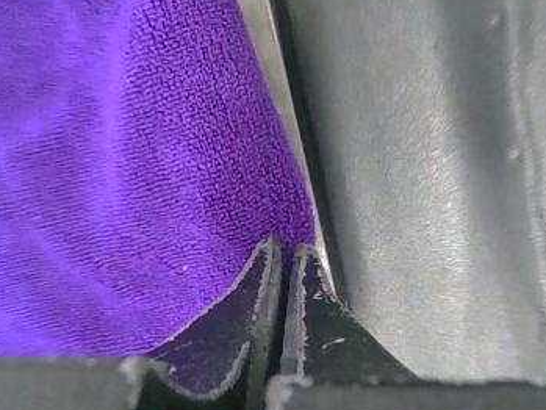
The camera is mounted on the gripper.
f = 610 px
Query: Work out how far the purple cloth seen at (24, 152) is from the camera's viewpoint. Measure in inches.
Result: 7.1 in.
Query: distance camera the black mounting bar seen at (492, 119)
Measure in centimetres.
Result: 17.5 cm.
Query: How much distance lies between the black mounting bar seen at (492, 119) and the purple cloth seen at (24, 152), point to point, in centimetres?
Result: 13.7 cm.
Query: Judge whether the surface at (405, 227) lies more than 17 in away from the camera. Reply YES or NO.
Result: NO.
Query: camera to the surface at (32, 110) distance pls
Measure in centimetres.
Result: 18.0 cm.
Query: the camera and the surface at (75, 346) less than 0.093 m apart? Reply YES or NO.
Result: NO.
